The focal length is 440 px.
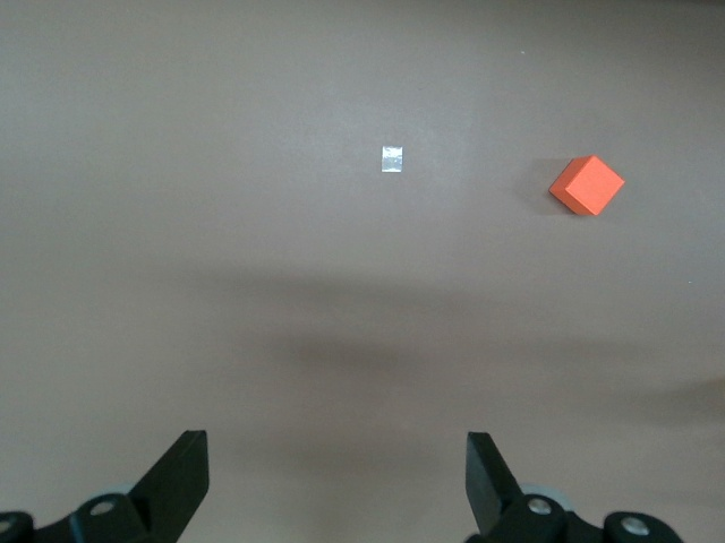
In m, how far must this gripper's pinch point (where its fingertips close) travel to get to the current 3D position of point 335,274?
0.397

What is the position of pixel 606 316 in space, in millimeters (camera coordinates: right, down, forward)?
(311, 52, 565)

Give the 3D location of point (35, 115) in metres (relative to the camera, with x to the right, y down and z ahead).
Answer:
(-0.397, -0.193, 0.523)

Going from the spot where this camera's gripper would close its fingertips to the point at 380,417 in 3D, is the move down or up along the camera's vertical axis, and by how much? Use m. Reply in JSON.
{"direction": "down", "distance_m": 0.128}

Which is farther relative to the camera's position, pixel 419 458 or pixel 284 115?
pixel 419 458

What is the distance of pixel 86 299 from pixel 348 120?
15.89 inches

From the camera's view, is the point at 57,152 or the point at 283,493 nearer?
the point at 57,152

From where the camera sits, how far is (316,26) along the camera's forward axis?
50.6 centimetres

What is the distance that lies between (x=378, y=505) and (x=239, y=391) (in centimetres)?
25.1

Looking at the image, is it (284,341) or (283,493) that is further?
(283,493)

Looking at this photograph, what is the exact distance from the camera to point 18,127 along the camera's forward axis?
1.723 ft

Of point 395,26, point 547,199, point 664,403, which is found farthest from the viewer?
point 664,403

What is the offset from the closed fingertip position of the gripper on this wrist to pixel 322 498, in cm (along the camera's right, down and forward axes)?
(-5.1, 24.8, 44.5)

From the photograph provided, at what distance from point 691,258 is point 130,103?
2.358ft

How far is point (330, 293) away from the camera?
1.836 feet

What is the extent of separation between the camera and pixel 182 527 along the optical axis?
0.425 feet

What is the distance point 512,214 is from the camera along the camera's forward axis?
0.543 m

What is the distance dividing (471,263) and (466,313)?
0.066 metres

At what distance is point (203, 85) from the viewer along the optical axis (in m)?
0.516

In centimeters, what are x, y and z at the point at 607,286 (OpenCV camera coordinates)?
(30.9, 1.3, 55.8)

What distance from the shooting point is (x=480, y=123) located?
524 mm

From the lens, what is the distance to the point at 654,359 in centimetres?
57.4

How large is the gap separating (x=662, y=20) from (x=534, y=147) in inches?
7.87

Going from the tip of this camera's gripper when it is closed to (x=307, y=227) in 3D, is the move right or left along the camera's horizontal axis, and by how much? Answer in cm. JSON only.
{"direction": "left", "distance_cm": 6.2}

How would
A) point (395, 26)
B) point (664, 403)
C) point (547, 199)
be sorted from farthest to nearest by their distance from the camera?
1. point (664, 403)
2. point (547, 199)
3. point (395, 26)

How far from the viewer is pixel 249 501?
610 millimetres

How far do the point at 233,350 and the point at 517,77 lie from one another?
19.15 inches
